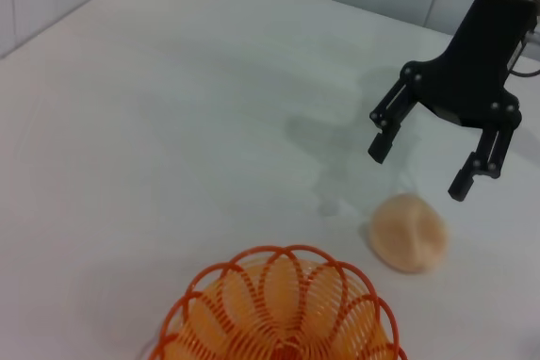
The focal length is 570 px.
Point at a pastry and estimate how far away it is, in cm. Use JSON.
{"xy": [407, 234], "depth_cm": 44.3}
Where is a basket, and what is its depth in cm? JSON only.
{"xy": [284, 301], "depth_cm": 38.0}
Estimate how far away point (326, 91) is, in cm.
63.5
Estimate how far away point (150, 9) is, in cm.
69.2
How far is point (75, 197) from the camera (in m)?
0.427
